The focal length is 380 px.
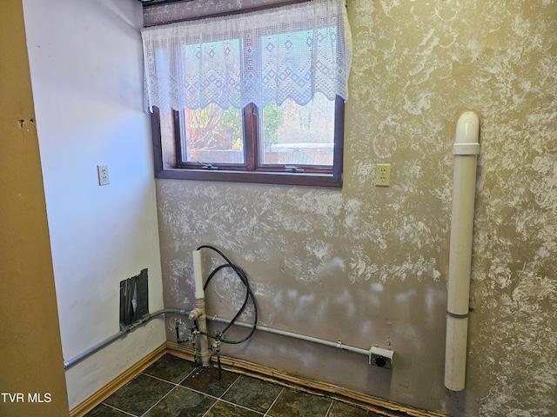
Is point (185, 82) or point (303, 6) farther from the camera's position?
point (185, 82)

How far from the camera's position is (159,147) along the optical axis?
7.45 ft

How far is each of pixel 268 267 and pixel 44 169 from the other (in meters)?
1.18

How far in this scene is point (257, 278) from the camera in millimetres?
2150

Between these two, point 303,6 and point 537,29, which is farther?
point 303,6

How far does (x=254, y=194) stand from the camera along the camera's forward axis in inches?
81.5

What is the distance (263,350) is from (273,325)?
0.19 m

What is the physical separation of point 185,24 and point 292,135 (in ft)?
2.66

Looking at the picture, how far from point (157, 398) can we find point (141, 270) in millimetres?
720

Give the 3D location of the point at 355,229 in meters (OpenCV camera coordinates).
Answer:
(0.38, 0.10, 1.86)

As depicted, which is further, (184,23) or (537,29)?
(184,23)

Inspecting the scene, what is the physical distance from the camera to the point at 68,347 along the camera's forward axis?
186cm

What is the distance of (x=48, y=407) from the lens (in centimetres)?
67

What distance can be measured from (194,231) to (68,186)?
729mm

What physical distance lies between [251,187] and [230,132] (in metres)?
0.36

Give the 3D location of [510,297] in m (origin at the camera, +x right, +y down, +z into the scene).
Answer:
(0.99, 0.38, 1.62)

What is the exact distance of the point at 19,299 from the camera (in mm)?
612

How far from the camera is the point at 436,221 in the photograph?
1.70 metres

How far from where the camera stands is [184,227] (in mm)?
2307

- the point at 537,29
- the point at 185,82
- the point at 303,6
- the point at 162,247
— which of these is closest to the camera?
the point at 537,29

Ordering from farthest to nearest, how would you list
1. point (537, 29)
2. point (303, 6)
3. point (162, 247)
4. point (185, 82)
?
1. point (162, 247)
2. point (185, 82)
3. point (303, 6)
4. point (537, 29)

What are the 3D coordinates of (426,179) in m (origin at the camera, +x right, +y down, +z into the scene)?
(0.66, -0.13, 1.68)

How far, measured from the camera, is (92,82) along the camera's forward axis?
191 centimetres
